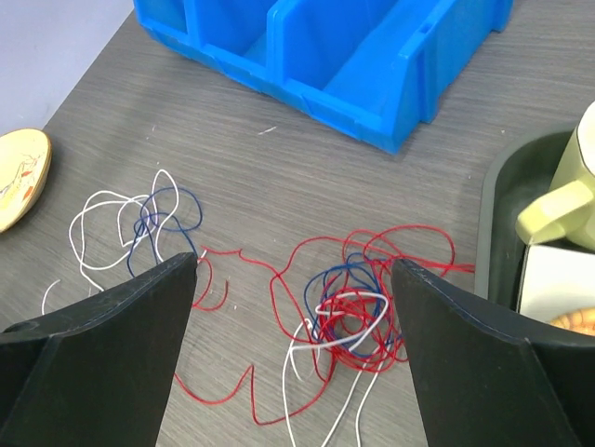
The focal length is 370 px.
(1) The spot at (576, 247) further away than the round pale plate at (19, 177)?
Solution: no
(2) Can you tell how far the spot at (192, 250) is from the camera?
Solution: 41.0 cm
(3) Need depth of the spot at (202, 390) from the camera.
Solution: 34.2 cm
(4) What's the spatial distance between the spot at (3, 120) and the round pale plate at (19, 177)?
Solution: 14.6 cm
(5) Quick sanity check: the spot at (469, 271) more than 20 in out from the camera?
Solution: no
